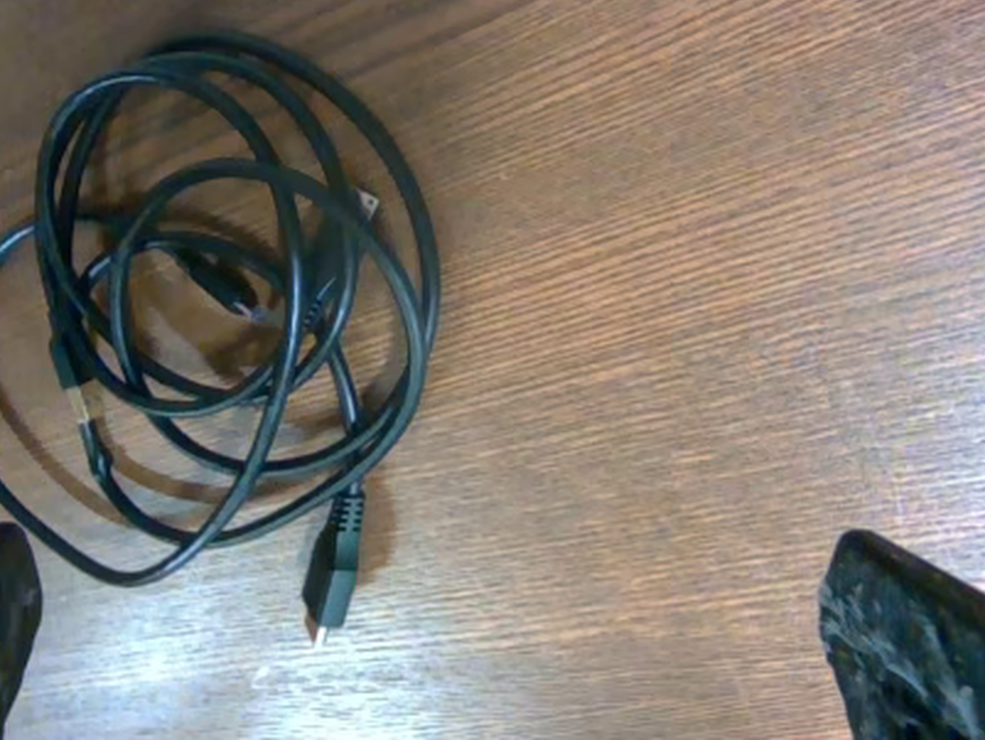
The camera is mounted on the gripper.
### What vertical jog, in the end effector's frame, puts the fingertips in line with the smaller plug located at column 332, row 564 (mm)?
Go 119 mm down.

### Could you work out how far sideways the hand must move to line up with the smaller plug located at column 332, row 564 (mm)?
Approximately 32 mm left.

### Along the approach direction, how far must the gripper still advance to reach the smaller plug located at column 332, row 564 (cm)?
Looks like 13.0 cm.

